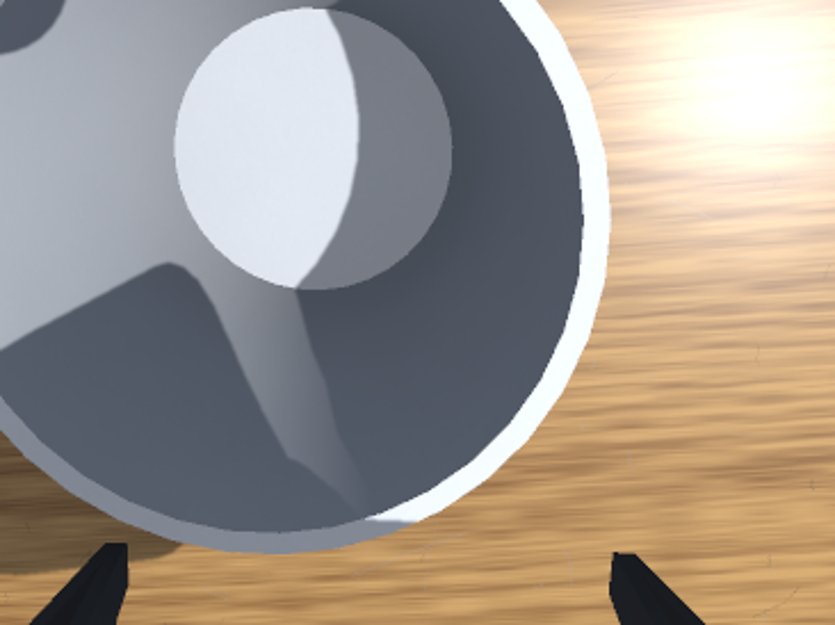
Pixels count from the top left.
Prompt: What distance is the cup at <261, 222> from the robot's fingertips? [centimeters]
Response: 8.1 cm.

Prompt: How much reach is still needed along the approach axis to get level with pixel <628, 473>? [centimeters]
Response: 7.1 cm.

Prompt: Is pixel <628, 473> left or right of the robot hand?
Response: Right.

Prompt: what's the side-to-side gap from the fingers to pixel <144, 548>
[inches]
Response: 1.8 in left.

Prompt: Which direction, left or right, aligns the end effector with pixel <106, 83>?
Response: Left.

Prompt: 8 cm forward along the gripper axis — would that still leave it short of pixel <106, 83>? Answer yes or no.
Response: No.

